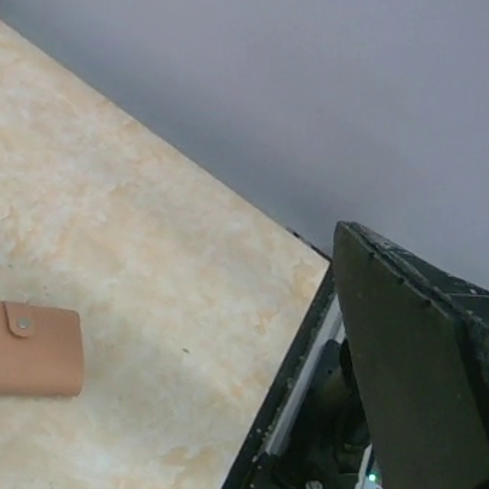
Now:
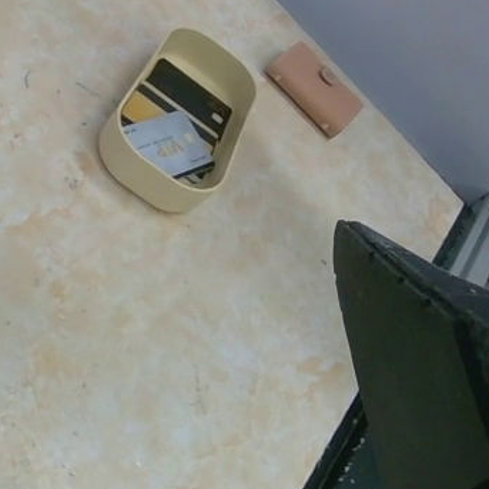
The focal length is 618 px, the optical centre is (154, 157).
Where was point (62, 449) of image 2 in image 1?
out of view
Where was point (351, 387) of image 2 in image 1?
[222, 469]
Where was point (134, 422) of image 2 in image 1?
out of view
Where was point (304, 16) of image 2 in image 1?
[157, 119]
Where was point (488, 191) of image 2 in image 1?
hidden
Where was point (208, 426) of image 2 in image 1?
out of view
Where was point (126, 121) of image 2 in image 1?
out of view
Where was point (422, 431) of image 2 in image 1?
on the gripper
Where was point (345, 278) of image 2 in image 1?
on the gripper
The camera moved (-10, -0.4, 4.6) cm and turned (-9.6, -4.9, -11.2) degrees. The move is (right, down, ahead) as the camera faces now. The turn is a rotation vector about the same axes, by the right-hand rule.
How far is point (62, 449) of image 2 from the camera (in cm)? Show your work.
In image 1: out of view, so can't triangulate
Estimated depth ≈ 35.3 cm
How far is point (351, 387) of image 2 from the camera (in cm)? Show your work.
In image 1: (222, 469)
Lens distortion: small
Corrected for the turn = (222, 469) rotated by (9.6, 4.9, 11.2) degrees = (221, 362)
Parallax in x = 221 - 351 = -130 px
Pixels from centre = 221 - 154 = 67 px
Depth = (focal length × move right - pixels from centre × move ahead) / parallax = (618 × (-10) - 67 × 4.6) / (-130) = (-6180 - 308.2) / (-130) = -6488.2 / (-130) = 49.9 cm
